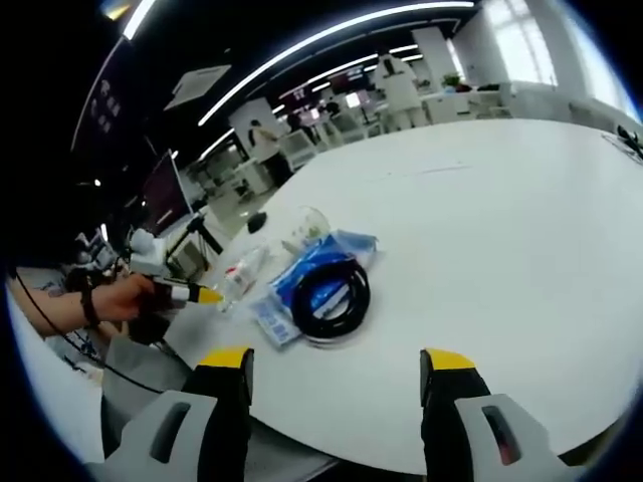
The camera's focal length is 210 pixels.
Question: What is the depth value of the point at (414, 218) in m? Reply in plain English.
Answer: The point at (414, 218) has a depth from the camera of 0.362m.

Question: How far from the camera would you say the point at (317, 362) is in m? Reply in plain English.
Answer: From the look of it, the point at (317, 362) is 0.231m from the camera.

Question: What's the distance to the point at (337, 280) from the camera position in m? Reply in plain English.
Answer: The depth at the point at (337, 280) is 0.300m.

Question: Can you tell how far the point at (474, 286) is from the camera in m? Reply in plain English.
Answer: The range from the camera to the point at (474, 286) is 0.213m.

Question: What depth would a depth sensor at the camera report for the point at (341, 135) in m? Reply in plain English.
Answer: In camera coordinates, the point at (341, 135) has a depth of 2.591m.

Question: does the camera sit more than 1.1m from the point at (354, 138)
(Y/N)
Answer: Y

